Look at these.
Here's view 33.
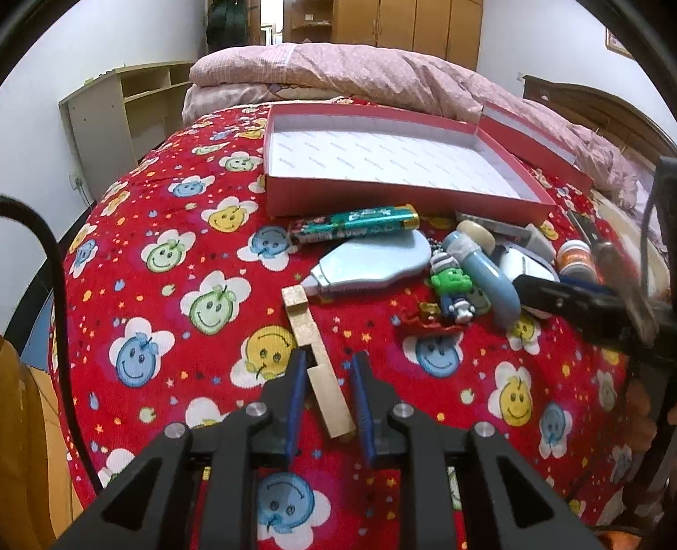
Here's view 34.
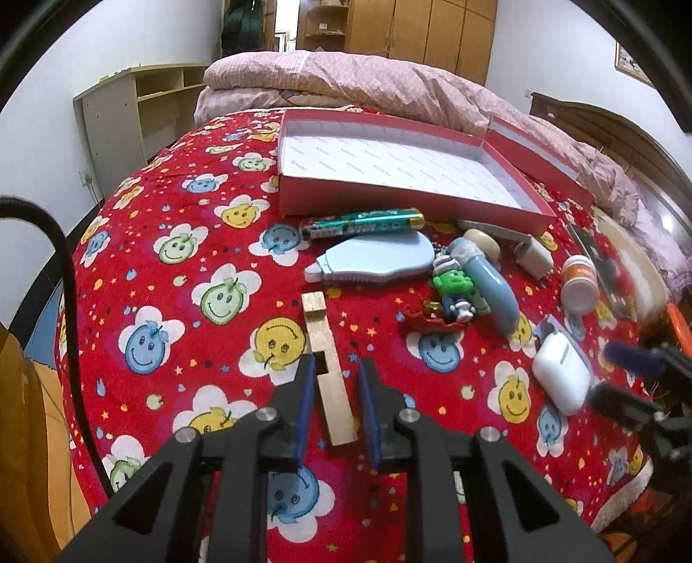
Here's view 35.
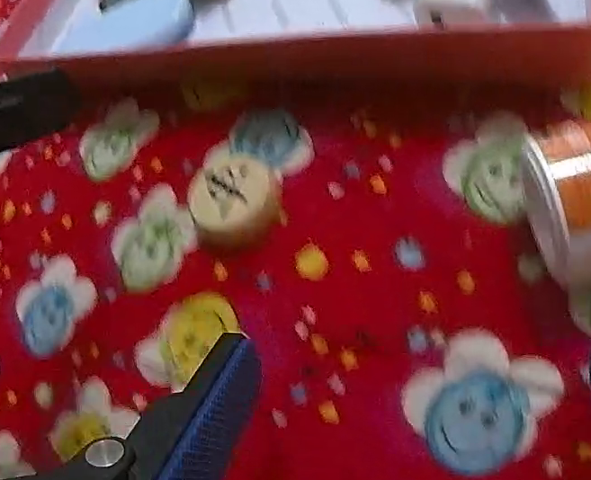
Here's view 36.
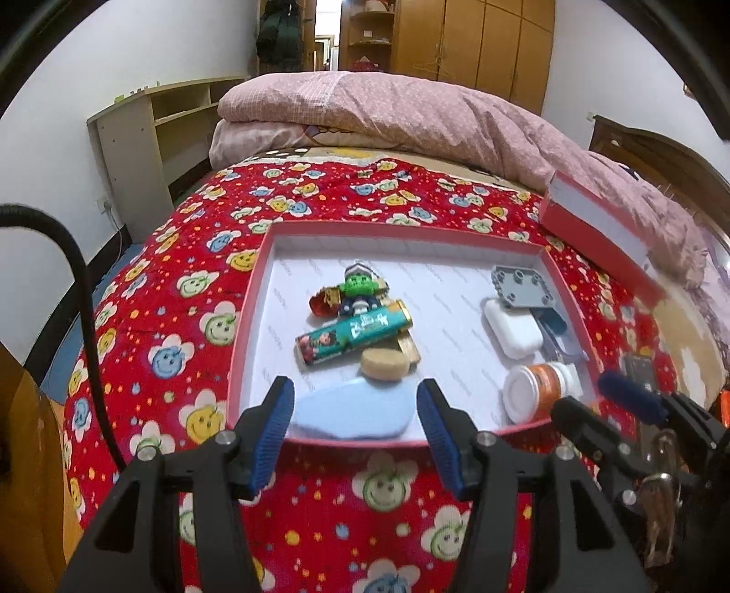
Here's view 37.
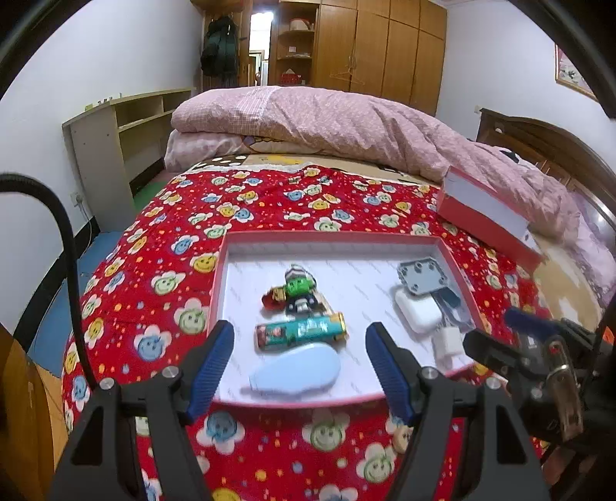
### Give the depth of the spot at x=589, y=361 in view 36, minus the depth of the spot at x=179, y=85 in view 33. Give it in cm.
-101.9 cm

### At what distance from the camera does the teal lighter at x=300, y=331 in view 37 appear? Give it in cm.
19.9 cm

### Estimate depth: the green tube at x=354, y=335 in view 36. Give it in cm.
18.5 cm

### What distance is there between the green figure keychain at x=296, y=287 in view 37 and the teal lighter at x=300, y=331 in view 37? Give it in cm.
4.3 cm

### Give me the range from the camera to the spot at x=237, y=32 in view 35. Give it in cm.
22.8 cm

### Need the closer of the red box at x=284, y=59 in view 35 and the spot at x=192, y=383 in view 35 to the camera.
the spot at x=192, y=383 in view 35

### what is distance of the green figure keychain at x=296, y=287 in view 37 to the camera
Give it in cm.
22.2 cm

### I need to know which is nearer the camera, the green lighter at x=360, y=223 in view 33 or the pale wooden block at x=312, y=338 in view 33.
the pale wooden block

